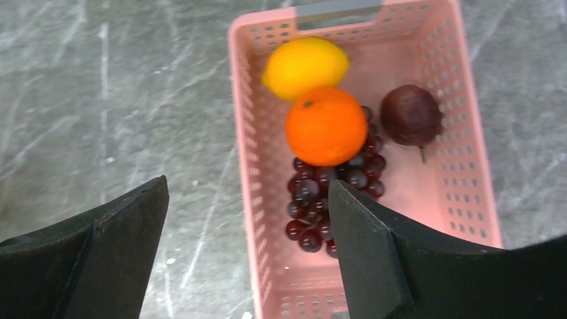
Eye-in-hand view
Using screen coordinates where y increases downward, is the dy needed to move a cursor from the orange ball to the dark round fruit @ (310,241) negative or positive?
positive
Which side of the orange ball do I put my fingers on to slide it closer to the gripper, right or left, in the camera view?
right
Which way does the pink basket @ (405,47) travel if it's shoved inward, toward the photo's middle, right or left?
left
